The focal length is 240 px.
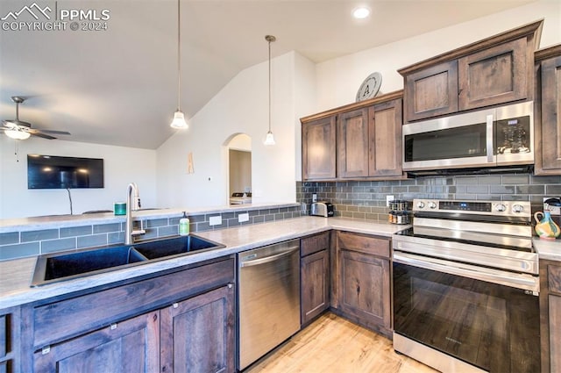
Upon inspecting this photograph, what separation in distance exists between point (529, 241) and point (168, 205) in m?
6.01

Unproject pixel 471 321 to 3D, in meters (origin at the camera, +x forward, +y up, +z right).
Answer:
(1.57, -0.89, 1.26)

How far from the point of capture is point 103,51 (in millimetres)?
2934

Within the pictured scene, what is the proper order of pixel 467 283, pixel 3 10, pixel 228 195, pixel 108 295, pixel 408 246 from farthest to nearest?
1. pixel 228 195
2. pixel 3 10
3. pixel 408 246
4. pixel 467 283
5. pixel 108 295

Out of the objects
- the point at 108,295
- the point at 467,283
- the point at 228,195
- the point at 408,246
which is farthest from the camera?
the point at 228,195

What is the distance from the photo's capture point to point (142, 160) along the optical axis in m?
6.09

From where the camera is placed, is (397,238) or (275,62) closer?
(397,238)

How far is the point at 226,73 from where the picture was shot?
148 inches

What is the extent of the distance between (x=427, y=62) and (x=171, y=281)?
2.53 m

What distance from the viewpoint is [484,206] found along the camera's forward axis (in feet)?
6.59

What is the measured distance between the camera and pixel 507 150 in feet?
5.57

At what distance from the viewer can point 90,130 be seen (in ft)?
15.4

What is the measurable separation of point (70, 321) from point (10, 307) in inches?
8.4

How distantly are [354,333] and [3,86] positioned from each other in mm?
5167

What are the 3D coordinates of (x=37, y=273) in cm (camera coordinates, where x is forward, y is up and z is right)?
(113, -41, -115)

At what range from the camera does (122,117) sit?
14.5ft

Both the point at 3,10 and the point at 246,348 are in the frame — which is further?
the point at 3,10

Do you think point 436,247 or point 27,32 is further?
point 27,32

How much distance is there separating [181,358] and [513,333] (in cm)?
197

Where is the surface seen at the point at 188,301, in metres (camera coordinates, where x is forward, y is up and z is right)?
(1.38, -0.67, -0.54)

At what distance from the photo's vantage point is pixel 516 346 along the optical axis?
1.43 m

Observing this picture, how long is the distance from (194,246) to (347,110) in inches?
82.3

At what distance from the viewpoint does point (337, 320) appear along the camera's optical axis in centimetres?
239
